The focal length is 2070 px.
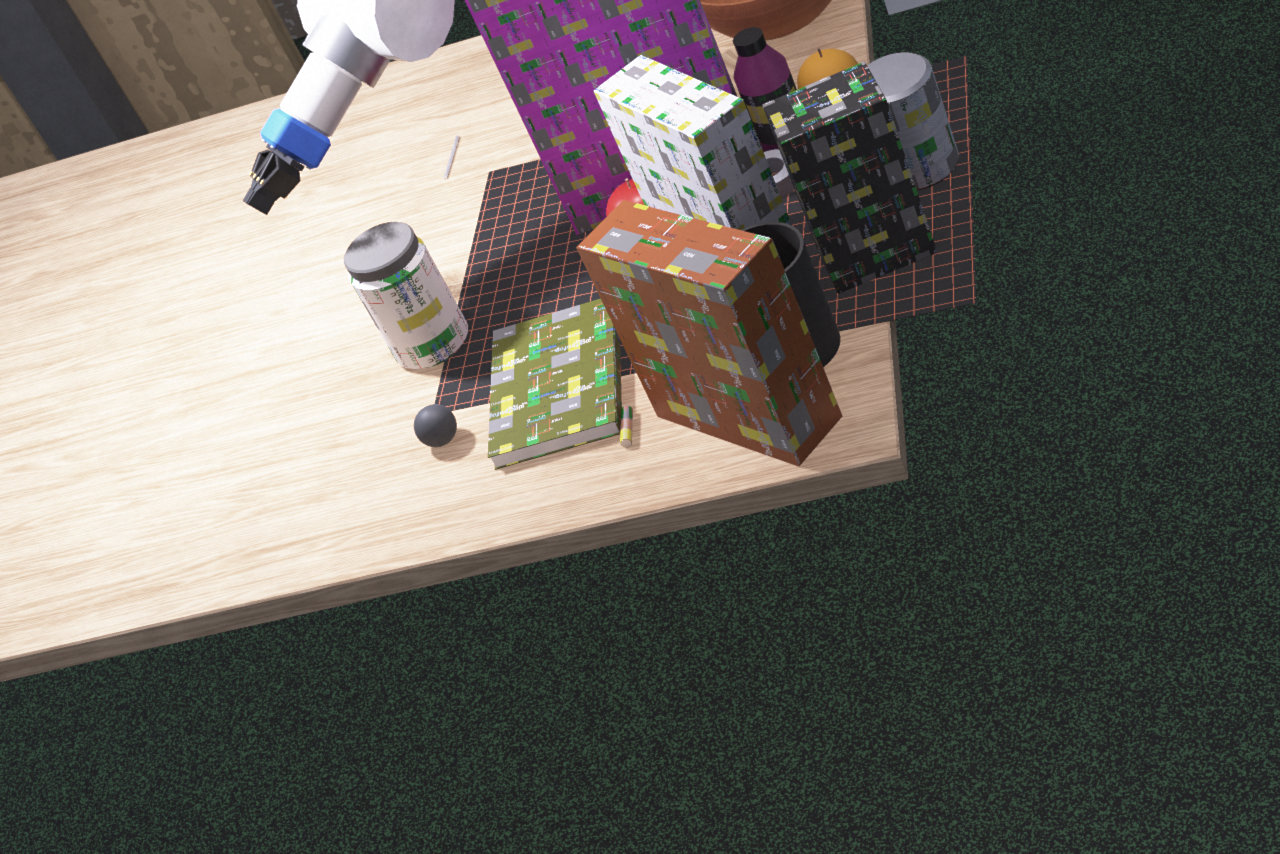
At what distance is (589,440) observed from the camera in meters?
1.84

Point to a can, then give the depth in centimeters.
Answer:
[917,116], 187.9 centimeters

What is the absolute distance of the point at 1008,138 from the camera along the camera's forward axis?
3288 mm

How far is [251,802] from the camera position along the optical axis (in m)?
2.82

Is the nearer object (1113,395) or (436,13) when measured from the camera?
(436,13)

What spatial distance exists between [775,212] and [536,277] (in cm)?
31.6

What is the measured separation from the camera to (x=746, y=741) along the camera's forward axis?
2.60m

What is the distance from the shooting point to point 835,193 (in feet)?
5.91

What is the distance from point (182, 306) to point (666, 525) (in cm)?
73.9

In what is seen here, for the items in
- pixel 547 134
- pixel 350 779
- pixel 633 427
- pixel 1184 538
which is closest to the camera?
pixel 633 427

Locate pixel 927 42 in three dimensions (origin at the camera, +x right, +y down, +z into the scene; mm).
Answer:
(493, -660, 3558)

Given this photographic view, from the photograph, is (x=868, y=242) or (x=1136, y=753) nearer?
(x=868, y=242)

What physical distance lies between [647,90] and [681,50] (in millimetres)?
148

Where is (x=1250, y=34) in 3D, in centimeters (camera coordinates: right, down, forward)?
(96.0, -61.7, 326.1)

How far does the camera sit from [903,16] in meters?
3.64

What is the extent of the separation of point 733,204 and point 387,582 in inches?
17.66

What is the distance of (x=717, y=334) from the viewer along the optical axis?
165.7 cm

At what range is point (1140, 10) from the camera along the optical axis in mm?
3409

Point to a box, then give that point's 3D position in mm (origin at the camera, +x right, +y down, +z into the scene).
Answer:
(690, 146), at (43, -238, 1760)
